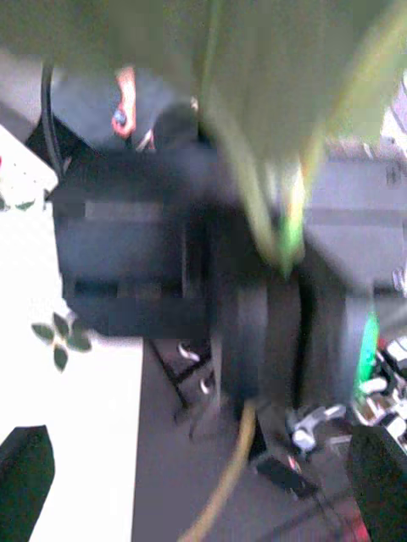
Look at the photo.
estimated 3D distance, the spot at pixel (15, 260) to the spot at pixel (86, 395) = 0.3 m
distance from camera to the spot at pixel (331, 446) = 3.2 m
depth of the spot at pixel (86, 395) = 0.5 m
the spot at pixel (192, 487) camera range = 1.7 m
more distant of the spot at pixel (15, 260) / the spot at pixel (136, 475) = The spot at pixel (136, 475)
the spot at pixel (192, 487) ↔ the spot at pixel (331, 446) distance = 2.2 m
